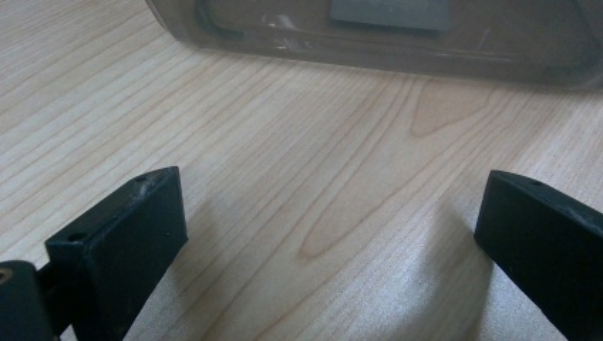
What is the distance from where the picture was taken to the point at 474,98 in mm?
120

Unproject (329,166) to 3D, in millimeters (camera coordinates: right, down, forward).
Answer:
(10, -1, 107)

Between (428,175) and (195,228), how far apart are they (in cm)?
7.9

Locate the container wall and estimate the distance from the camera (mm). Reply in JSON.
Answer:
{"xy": [384, 43], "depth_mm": 132}

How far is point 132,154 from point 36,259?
0.042 m

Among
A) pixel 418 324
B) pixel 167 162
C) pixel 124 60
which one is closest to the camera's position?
pixel 418 324

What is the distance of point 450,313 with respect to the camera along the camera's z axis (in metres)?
0.087

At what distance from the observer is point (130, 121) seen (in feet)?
0.375

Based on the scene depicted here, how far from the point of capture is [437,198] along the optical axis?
0.336ft

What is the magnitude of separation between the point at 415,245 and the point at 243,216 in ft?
0.180

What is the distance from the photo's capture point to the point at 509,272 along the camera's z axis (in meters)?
0.076

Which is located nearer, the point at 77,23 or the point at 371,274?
the point at 371,274

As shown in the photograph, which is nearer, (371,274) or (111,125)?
(371,274)

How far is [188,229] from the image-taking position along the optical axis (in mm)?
97

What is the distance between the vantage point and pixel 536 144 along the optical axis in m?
0.111

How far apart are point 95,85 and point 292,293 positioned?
11.0cm

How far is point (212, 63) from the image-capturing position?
0.127 metres

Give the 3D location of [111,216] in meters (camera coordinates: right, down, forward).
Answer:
(-0.038, 0.009, 0.062)
